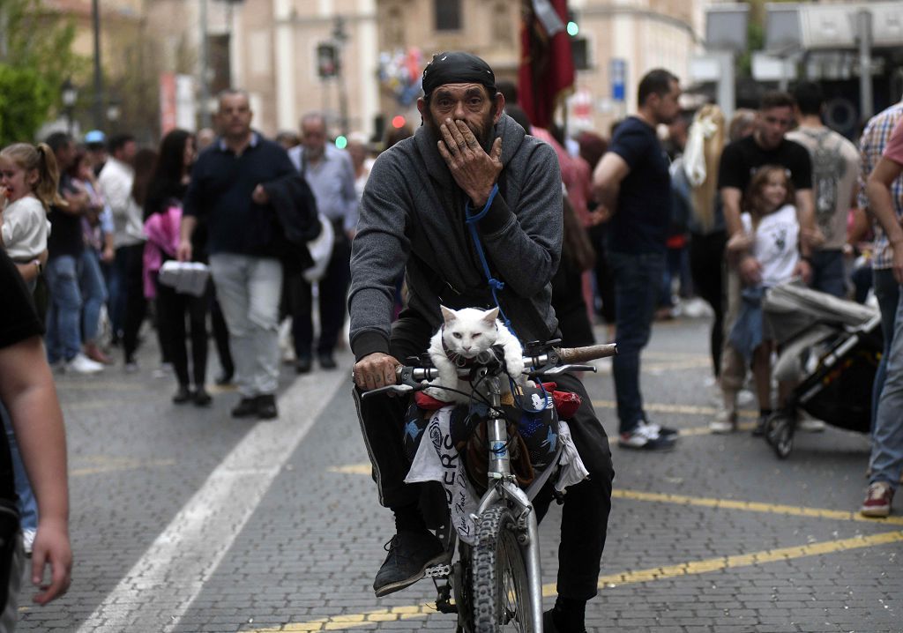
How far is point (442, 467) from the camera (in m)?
7.325
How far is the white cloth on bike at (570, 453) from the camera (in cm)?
746.5
